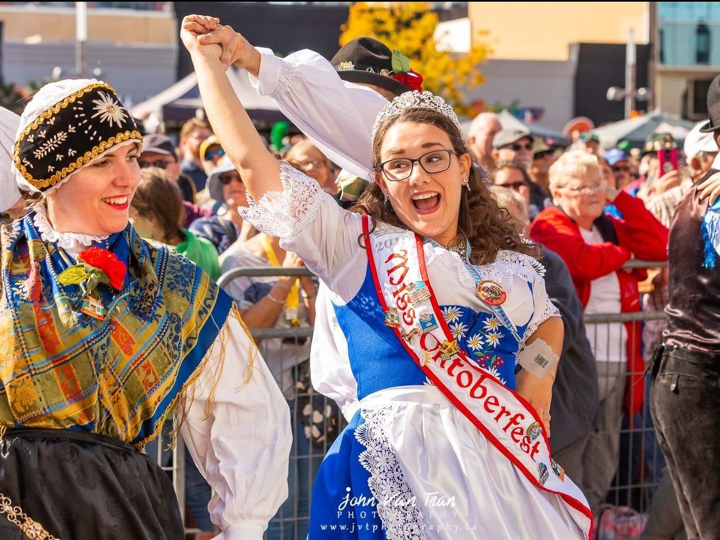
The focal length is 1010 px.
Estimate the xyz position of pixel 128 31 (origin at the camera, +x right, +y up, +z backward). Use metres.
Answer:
(-9.61, 9.91, -42.12)

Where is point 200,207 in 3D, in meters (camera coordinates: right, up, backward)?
(-1.05, 0.41, -6.66)

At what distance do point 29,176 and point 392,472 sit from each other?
127 cm

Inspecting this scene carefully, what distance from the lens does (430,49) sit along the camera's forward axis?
2469 centimetres

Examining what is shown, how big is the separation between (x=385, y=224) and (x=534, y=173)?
17.2 feet

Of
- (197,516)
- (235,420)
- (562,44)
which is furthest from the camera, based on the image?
(562,44)

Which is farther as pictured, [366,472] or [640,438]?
[640,438]

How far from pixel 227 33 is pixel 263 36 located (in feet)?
88.7

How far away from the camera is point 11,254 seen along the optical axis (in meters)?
2.43

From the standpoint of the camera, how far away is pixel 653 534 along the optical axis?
4.64 m

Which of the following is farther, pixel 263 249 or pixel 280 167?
pixel 263 249

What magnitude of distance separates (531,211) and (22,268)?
4422 mm

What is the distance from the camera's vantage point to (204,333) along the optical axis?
2.58 metres

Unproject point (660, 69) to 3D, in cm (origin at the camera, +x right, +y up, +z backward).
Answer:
(1073, 716, -3616)

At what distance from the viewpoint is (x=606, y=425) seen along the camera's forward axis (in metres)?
5.06

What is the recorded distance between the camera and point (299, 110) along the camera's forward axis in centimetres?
315

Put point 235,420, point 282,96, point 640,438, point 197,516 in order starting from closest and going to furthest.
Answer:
point 235,420, point 282,96, point 197,516, point 640,438

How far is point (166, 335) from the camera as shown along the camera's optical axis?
2492 millimetres

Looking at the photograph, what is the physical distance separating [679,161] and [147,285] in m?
9.35

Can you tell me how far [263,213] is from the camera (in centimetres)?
286

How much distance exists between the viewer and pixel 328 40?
3000 centimetres

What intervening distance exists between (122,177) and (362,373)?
3.10 feet

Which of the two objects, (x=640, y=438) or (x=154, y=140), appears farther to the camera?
(x=154, y=140)
